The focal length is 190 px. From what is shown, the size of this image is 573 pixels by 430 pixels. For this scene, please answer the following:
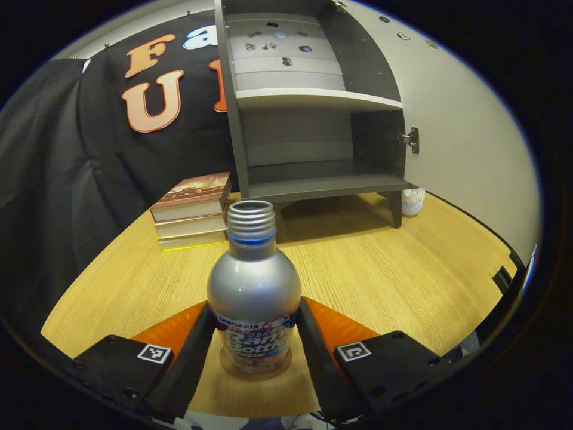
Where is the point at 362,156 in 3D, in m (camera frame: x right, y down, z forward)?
(0.242, -0.203, 0.534)

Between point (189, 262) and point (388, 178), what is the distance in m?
0.47

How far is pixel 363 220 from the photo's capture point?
1.547 feet

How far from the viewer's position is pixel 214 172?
0.74 meters

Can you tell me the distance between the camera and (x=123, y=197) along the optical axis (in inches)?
27.88

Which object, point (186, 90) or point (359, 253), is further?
point (186, 90)

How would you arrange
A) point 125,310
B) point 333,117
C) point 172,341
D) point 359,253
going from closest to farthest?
point 172,341 < point 125,310 < point 359,253 < point 333,117

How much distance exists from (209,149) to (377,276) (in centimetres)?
74.2

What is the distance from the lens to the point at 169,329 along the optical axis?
0.08 meters

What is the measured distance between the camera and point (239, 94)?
0.23 metres

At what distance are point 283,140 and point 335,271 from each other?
0.42 meters

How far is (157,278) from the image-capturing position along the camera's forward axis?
29.7cm

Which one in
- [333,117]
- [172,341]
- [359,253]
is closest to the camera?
[172,341]

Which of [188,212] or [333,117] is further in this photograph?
[333,117]

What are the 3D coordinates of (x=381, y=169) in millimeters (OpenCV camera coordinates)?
(250, -132, 440)

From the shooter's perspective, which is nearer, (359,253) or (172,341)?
(172,341)

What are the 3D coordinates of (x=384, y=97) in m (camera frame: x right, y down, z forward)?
(0.263, -0.326, 0.341)

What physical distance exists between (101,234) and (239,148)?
89.2 centimetres

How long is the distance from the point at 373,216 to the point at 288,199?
0.946 feet

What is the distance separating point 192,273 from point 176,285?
4.5 centimetres

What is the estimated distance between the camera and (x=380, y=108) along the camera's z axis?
338mm

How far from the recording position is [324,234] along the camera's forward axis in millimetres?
428

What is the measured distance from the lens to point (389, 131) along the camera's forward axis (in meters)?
0.37
